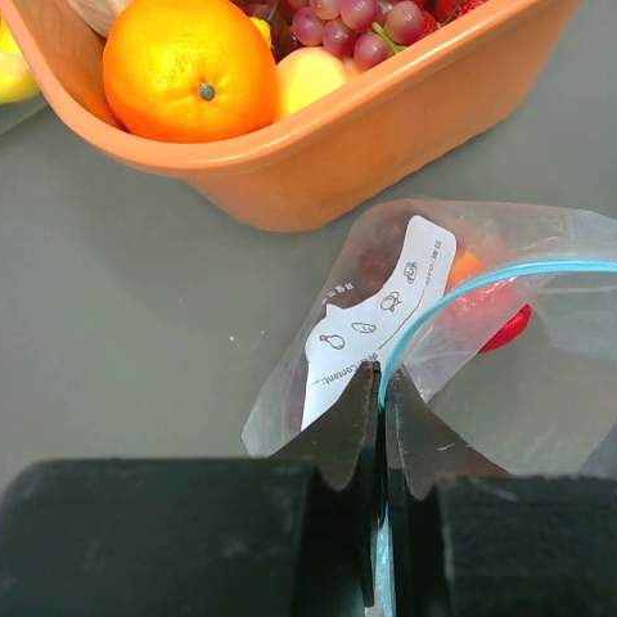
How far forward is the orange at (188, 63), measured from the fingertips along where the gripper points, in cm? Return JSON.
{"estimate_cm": 12.5}

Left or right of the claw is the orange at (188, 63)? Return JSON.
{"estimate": "left"}

